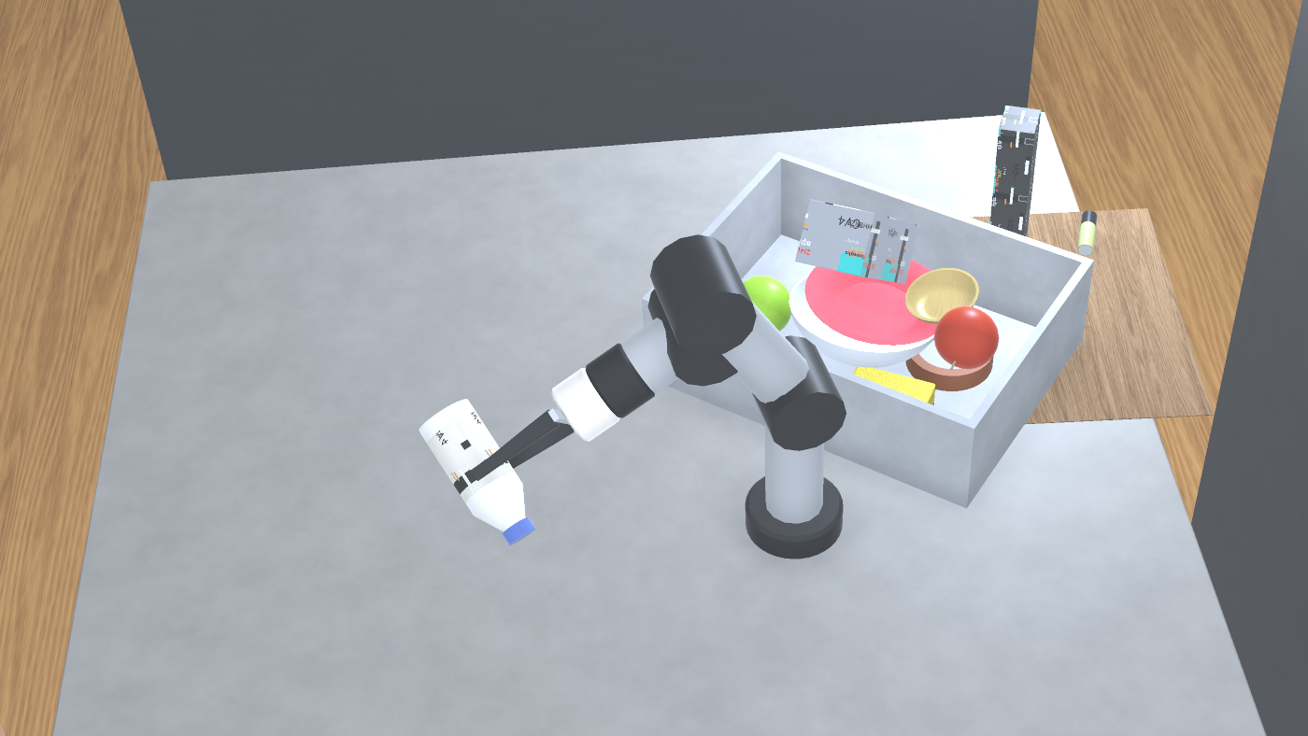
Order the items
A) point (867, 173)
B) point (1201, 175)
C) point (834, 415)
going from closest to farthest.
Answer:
point (834, 415), point (867, 173), point (1201, 175)

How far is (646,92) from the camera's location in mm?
2699

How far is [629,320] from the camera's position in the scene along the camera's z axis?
2.355 metres

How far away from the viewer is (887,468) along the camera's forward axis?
215.0 centimetres

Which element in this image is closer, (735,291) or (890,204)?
(735,291)

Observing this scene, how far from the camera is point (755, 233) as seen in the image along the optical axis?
2381 millimetres

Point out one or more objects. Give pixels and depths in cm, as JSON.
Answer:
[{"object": "bowl", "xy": [941, 293], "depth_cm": 224.1}, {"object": "battery", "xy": [1087, 233], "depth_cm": 240.4}]

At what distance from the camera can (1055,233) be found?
2.434m

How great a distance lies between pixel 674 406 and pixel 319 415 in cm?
39.9

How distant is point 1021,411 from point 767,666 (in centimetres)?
42.4

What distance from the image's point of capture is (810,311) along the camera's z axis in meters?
2.275

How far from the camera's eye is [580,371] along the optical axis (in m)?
1.913

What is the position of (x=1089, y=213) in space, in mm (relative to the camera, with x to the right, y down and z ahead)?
(527, -187, 2430)

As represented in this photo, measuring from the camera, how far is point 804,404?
1.933 meters

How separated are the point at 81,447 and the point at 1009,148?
1.884m

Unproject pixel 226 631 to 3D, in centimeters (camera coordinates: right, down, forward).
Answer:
(-43.4, 26.8, 204.3)

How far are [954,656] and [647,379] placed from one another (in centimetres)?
41.6

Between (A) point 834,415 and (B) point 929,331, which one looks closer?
(A) point 834,415
